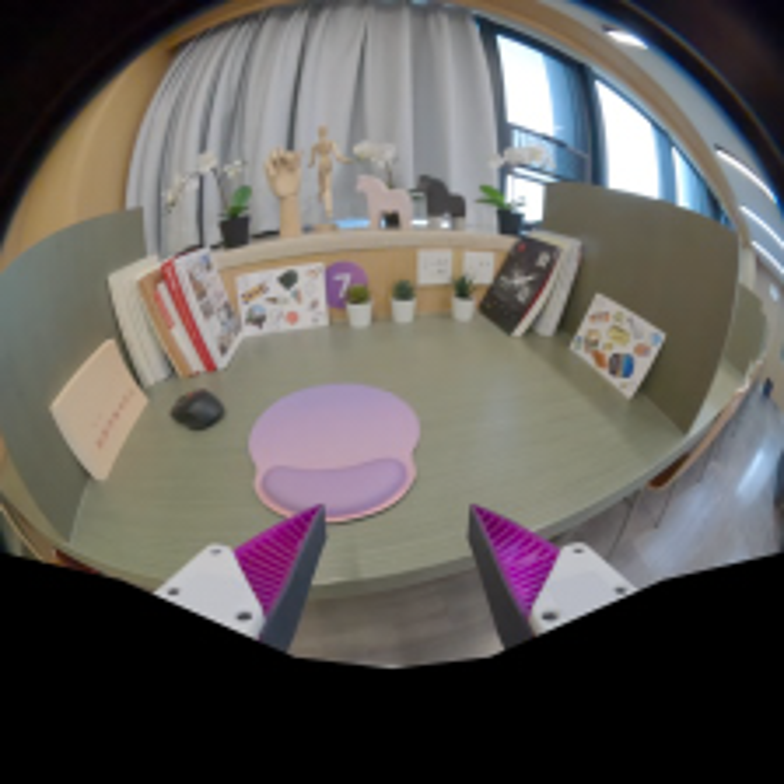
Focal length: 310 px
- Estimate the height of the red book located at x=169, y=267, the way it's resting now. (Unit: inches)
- 9.2 inches
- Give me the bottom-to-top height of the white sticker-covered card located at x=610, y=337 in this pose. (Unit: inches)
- 4.8 inches
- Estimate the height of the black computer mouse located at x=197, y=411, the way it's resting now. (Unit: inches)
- 1.4 inches
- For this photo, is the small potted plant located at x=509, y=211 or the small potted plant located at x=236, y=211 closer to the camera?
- the small potted plant located at x=236, y=211
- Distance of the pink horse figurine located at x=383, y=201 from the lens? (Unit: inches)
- 26.3 inches
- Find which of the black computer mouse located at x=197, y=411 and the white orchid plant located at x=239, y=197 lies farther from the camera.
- the white orchid plant
